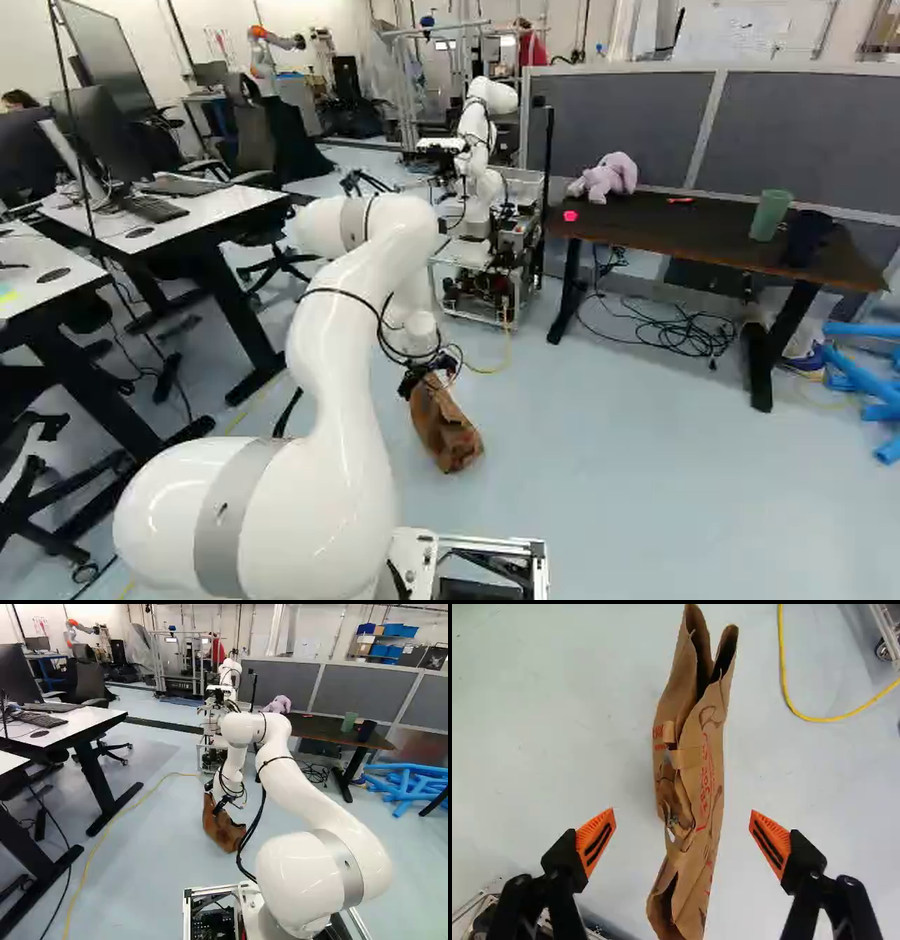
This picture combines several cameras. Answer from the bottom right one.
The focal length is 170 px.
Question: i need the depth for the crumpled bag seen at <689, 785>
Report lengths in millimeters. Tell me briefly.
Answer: It's roughly 181 mm from the lens.

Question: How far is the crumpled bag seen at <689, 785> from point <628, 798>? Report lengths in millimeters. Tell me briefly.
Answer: That's roughly 346 mm.

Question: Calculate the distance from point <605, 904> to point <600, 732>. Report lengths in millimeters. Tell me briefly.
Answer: Close to 541 mm.

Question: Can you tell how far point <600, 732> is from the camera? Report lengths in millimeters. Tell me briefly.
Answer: Approximately 449 mm.

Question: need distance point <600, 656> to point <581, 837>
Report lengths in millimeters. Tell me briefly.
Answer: Around 479 mm.

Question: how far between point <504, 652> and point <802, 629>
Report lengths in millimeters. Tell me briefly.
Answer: It comes to 791 mm.

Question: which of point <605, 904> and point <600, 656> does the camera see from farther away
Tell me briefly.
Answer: Farther: point <605, 904>

